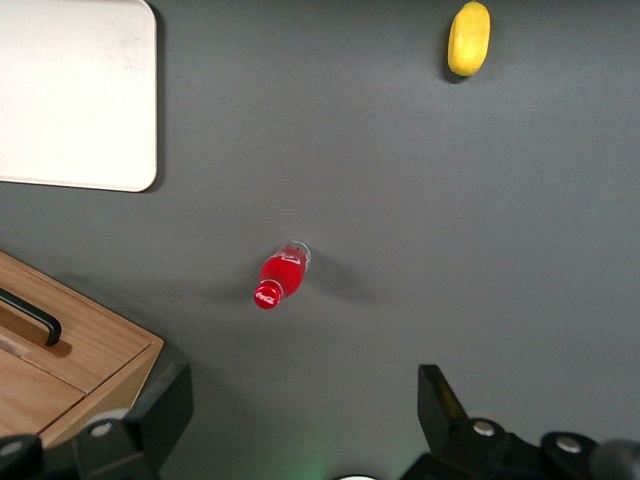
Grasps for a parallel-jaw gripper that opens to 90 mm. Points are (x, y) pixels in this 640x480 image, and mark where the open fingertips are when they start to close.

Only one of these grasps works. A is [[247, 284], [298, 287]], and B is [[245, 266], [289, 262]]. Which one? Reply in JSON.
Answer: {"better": "A", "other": "misses"}

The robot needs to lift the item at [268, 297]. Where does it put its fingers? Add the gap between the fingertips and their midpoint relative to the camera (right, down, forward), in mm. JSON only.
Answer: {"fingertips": [[252, 277], [291, 300]], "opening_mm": 51, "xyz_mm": [-61, 56, 446]}

